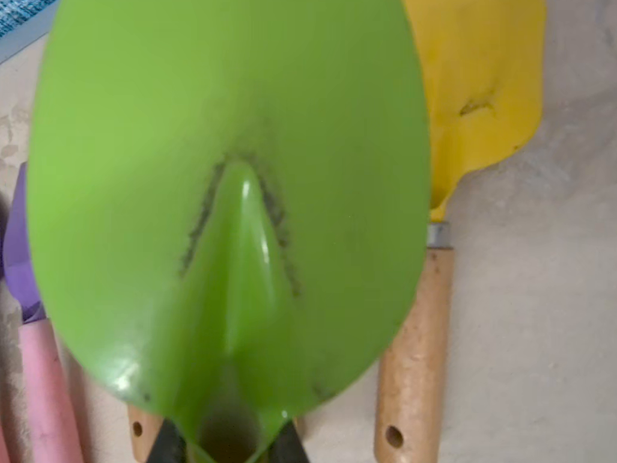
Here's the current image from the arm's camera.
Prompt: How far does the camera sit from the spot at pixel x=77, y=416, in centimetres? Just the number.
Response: 22.2

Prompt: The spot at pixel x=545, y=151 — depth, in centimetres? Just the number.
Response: 17.2

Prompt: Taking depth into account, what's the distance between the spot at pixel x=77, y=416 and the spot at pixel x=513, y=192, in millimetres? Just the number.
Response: 247

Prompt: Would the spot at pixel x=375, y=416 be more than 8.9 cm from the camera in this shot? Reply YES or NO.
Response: YES

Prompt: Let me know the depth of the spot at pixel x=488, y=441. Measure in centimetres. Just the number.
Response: 17.3

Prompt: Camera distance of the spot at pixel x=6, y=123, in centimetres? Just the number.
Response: 25.3

